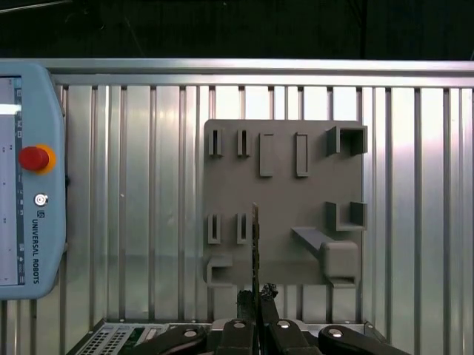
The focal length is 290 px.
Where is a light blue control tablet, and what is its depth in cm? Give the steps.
Pixel: (32, 123)
Edges: (32, 63), (32, 298)
Apparent size = 298 - 63 = 235 px
Actual size: about 29.0 cm
Depth = focal length * actual size / apparent size = 290 * 29.0 / 235 = 35.8 cm
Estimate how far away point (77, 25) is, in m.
1.19
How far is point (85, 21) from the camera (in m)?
1.19
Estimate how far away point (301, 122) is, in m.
0.39
